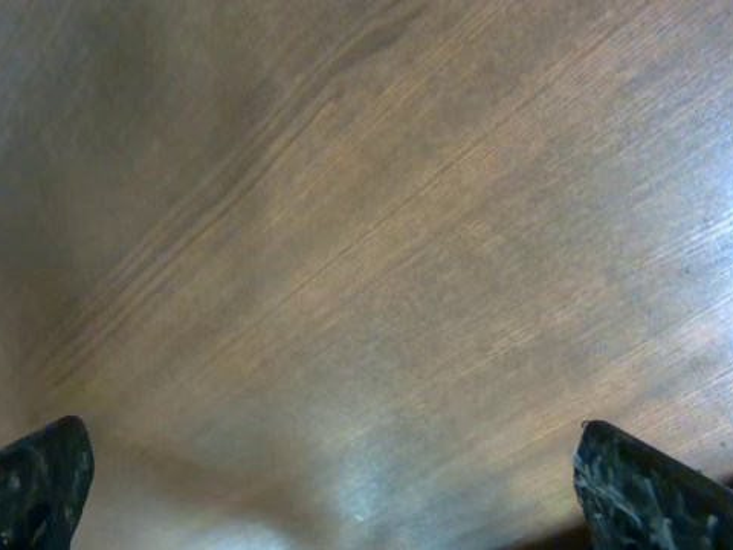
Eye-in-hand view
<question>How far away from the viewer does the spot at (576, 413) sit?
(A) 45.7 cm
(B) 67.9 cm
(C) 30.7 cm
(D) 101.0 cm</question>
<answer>C</answer>
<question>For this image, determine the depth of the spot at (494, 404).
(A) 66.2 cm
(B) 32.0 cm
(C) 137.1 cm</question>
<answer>B</answer>
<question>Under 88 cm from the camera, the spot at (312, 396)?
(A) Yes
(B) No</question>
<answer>A</answer>
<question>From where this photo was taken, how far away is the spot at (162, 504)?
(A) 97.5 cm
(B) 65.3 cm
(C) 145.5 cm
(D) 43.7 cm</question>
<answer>D</answer>
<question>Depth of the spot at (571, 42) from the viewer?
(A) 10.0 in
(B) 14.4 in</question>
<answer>A</answer>
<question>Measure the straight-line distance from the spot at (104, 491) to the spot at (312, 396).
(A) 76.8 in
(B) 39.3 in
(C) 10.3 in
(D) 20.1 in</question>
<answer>C</answer>
